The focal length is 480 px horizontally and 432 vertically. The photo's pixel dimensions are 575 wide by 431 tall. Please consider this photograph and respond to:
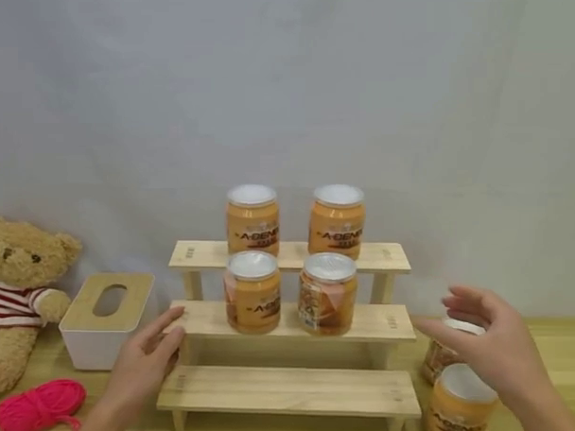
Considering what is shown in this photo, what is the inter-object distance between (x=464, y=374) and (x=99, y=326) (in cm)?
44.7

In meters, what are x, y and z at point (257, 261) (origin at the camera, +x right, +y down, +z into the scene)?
(-0.034, 0.057, 0.537)

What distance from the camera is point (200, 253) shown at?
612 millimetres

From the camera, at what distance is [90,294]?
2.134ft

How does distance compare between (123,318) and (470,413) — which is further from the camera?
(123,318)

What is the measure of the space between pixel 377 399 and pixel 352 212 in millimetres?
237

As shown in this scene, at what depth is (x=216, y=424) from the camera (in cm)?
54.5

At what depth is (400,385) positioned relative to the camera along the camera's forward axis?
0.556 meters

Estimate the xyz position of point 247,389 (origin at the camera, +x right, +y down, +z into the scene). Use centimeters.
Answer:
(-4.6, 22.2, 53.7)

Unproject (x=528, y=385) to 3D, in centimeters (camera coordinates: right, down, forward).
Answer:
(20.5, 16.0, 41.3)

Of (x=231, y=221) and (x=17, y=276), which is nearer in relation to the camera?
(x=231, y=221)

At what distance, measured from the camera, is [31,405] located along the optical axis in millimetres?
518

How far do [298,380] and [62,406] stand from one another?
284 millimetres

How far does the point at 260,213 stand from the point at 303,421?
27.7 centimetres

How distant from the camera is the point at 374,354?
666mm

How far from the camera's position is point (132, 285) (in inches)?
26.67

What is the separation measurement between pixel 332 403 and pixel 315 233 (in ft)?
0.710

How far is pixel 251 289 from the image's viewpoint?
52.6cm

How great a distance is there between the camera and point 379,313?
0.599 meters

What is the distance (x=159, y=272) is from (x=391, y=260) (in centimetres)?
36.3

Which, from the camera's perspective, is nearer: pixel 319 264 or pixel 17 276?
pixel 319 264
